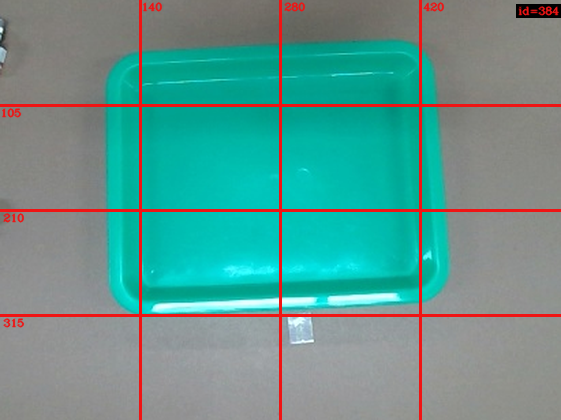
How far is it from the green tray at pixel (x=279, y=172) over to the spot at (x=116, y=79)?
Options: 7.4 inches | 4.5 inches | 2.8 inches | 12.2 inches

7.4 inches

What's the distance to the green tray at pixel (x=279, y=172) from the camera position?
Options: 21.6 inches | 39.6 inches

21.6 inches

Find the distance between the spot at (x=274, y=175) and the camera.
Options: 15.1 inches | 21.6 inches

21.6 inches

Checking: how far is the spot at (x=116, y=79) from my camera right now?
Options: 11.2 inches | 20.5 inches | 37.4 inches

20.5 inches

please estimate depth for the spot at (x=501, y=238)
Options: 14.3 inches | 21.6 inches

21.6 inches

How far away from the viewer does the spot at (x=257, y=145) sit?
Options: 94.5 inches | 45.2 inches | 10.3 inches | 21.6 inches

21.6 inches

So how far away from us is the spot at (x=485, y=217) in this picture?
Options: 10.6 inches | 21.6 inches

21.6 inches

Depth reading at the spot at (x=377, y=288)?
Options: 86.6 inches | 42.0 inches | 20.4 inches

20.4 inches

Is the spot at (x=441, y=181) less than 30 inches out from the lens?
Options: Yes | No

Yes

